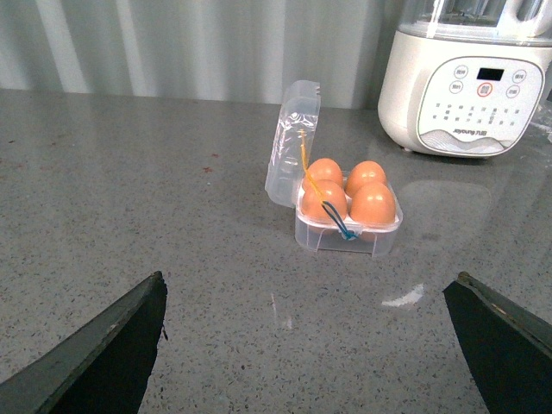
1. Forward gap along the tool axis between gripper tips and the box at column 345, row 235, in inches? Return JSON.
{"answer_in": 6.9}
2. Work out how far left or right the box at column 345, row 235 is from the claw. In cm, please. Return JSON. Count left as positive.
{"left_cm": -5.3}
